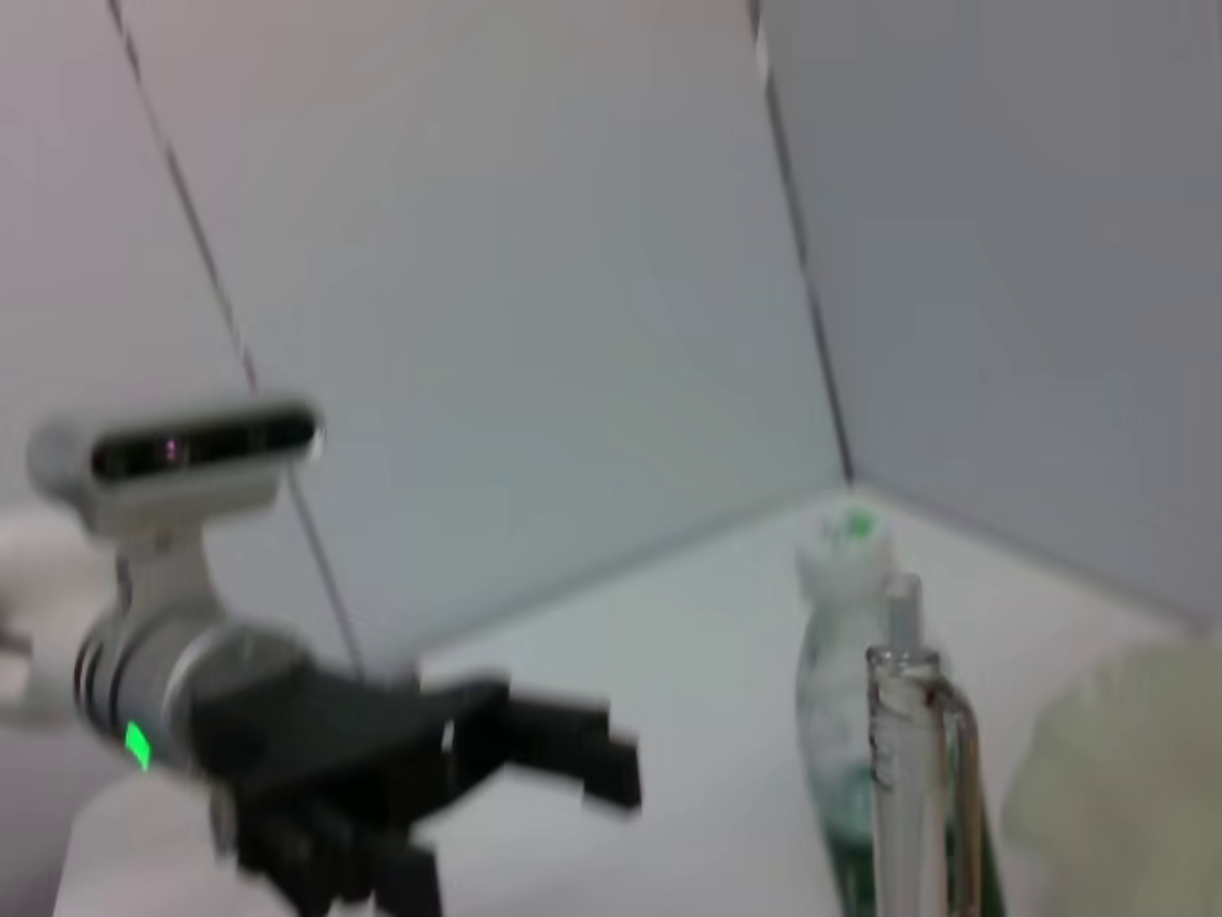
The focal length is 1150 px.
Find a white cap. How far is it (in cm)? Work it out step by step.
Pixel: (846, 558)
Edge pixels: (797, 558), (890, 545)
Apparent size = √((890 - 797)² + (558 - 545)²) = 94 px
Physical size ≈ 3.0 cm
Depth = focal length × physical size / apparent size = 1150 × 3.0 / 94 = 36.7 cm
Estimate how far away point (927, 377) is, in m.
0.761
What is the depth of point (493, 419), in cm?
82.8
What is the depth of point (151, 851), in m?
0.693
